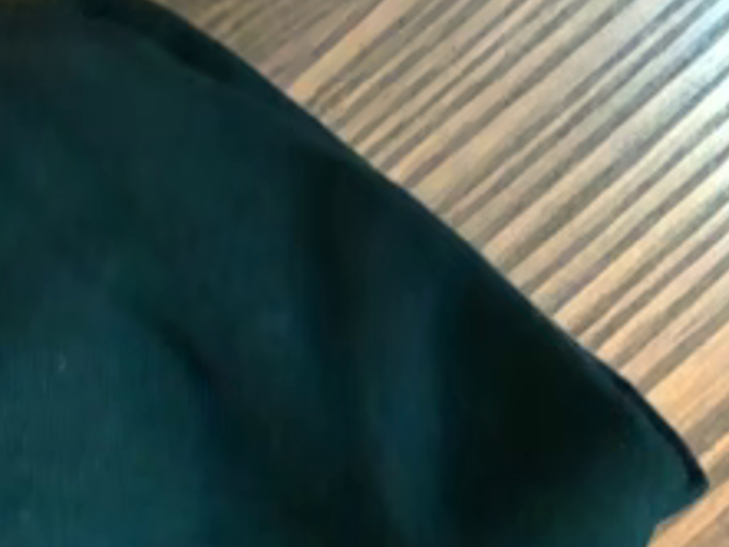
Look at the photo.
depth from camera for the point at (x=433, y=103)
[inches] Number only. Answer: 8.4
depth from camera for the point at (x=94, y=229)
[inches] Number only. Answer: 7.6
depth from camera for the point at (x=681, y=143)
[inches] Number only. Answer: 8.8
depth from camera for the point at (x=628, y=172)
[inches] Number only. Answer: 8.8
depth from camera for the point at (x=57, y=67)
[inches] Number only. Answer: 7.6
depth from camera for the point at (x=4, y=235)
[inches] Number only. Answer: 7.6
